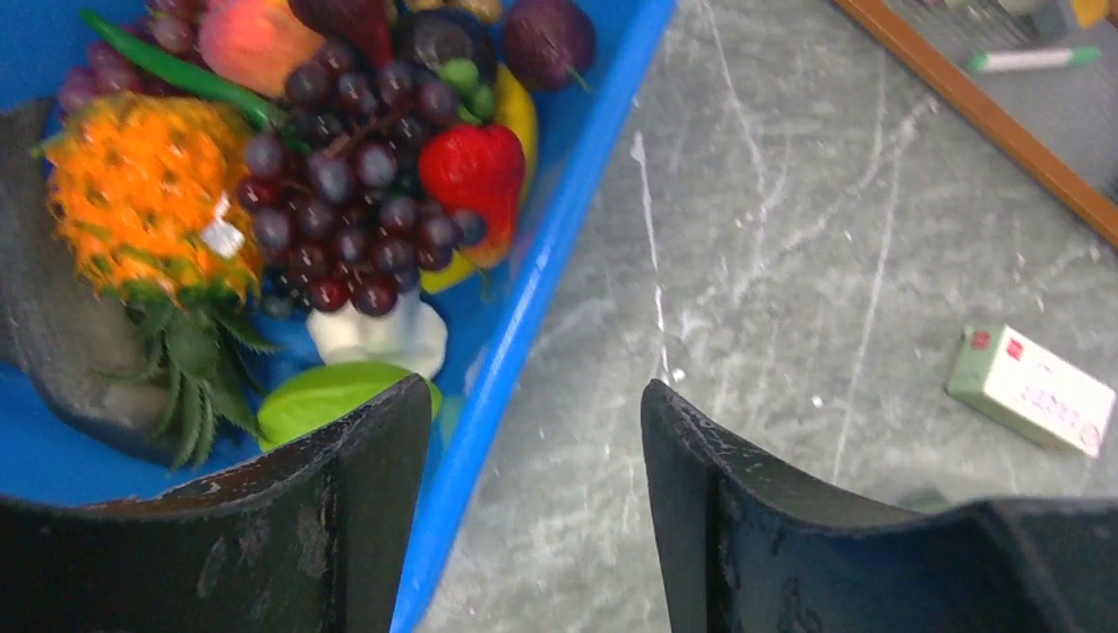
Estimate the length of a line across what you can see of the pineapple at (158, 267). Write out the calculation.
Real size: about 18.7 cm
Edge pixels: (143, 96), (177, 466)
Apparent size = sqrt((177 - 143)^2 + (466 - 96)^2) = 372 px
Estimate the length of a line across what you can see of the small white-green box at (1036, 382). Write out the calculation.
Real size: about 6.3 cm
Edge pixels: (1012, 428), (1052, 354)
Apparent size = sqrt((1052 - 1012)^2 + (428 - 354)^2) = 84 px
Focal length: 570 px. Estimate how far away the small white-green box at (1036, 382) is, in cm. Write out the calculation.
Distance = focal length * real size / apparent size = 570 * 6.3 / 84 = 42.8 cm
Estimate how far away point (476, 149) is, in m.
0.296
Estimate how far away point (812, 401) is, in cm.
42.2
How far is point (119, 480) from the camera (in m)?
0.276
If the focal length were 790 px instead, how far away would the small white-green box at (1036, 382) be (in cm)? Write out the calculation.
Distance = focal length * real size / apparent size = 790 * 6.3 / 84 = 59.2 cm
